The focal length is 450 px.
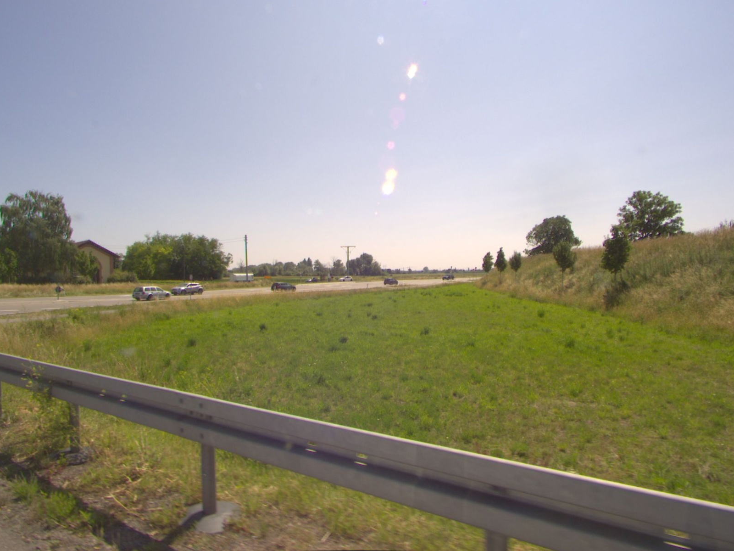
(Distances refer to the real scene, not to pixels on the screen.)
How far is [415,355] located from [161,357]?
1072 cm

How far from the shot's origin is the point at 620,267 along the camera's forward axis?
1467 inches

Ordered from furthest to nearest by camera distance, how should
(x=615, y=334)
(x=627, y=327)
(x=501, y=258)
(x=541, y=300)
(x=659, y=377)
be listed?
(x=501, y=258) → (x=541, y=300) → (x=627, y=327) → (x=615, y=334) → (x=659, y=377)

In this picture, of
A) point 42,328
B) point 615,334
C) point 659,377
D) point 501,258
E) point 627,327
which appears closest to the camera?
point 659,377

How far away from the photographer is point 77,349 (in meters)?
20.5

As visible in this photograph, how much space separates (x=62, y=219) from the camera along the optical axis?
7394cm

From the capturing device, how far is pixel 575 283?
48222 millimetres

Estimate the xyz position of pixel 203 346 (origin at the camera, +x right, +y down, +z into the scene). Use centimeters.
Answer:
(-794, 333, 2158)

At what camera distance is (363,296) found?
62681 mm

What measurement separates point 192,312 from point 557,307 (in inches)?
1270

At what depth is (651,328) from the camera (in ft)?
87.7

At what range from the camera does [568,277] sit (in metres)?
51.9

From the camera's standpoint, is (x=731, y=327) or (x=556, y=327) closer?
(x=731, y=327)

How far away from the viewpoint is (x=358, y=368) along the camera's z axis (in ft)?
53.9

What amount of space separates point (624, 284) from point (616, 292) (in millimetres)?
838

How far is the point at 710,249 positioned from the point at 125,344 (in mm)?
36940

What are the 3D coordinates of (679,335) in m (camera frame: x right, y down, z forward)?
(16.00, 2.99, 23.49)

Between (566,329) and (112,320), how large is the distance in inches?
1135

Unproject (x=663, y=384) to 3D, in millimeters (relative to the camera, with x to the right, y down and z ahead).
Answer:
(9248, 3270, 14252)

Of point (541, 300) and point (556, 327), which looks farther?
point (541, 300)

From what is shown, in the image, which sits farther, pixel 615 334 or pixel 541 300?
pixel 541 300

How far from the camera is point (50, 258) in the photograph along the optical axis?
238 feet

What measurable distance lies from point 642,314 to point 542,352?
1382cm
